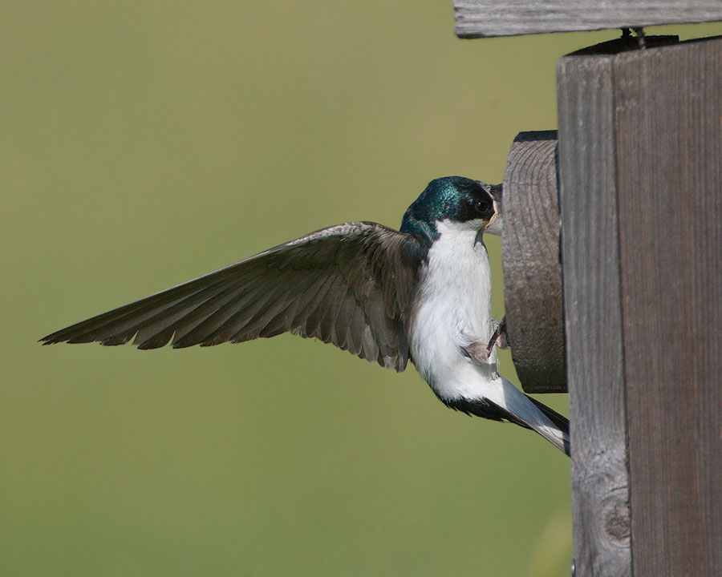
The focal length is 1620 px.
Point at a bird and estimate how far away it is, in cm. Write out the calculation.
Position in the image: (361, 300)
Endpoints: (44, 336), (489, 304)
Span in pixels = √((489 - 44)² + (336 - 304)²) = 446 px
True span ≈ 15.5 cm
Distance from the camera = focal length × true span / span in pixels = 1620 × 15.5 / 446 = 56.3 cm
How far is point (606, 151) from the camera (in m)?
0.443
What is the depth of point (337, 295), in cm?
57.3
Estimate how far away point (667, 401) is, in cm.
44.6
